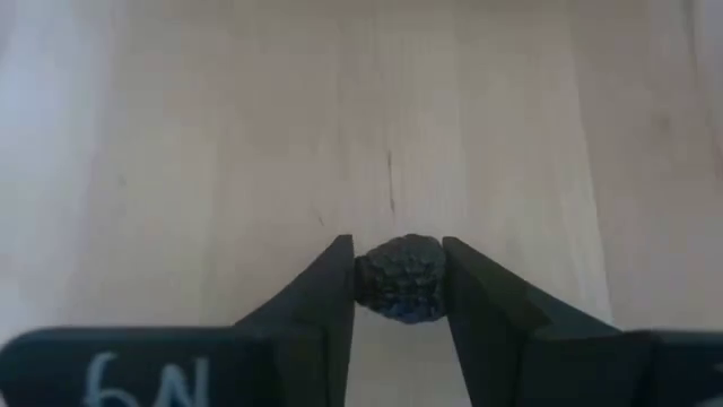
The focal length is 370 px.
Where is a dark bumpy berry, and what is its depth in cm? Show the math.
Pixel: (402, 278)
Opposite edges: (400, 236), (400, 321)
Span in pixels = 321 - 236 = 85 px
Actual span ≈ 2.2 cm
Distance from the camera = focal length · actual span / span in pixels = 370 · 2.2 / 85 = 9.6 cm
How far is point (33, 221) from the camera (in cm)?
13.1
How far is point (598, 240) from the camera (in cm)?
13.0
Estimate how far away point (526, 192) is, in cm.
13.5
